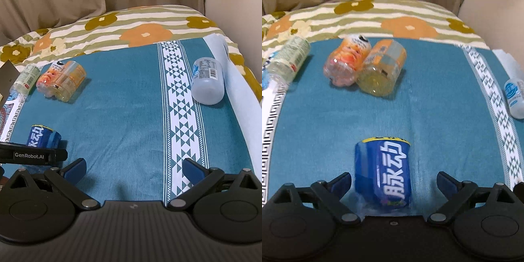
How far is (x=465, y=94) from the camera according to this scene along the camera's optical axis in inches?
10.18

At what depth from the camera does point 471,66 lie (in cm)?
29.5

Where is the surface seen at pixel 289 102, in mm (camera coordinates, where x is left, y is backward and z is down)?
(188, -222, -55)

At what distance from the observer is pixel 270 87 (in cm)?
23.0

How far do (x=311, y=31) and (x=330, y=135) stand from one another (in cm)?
82.4

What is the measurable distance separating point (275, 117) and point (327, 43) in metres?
0.214

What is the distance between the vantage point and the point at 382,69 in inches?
7.45

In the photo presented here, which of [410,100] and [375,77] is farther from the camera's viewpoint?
[410,100]

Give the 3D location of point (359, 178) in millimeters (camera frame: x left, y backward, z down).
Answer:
(33, -138, 46)

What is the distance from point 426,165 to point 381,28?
0.701 meters

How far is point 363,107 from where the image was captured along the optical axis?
228mm

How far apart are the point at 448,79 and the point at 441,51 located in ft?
0.317

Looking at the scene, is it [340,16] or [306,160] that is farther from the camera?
[340,16]

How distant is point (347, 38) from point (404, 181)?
239mm

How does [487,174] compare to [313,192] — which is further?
[487,174]

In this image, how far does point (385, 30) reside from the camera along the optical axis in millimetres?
611

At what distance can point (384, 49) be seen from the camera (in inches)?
7.72

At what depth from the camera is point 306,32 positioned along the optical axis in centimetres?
62.8

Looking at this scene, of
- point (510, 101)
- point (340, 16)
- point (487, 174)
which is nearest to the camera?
point (487, 174)

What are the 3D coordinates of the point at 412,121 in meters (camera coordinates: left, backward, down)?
(-0.029, -0.228, -0.016)

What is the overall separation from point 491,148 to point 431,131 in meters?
0.116

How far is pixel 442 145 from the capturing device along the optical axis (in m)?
0.214

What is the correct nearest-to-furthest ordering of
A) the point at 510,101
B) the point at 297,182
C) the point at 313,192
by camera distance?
the point at 313,192 < the point at 297,182 < the point at 510,101
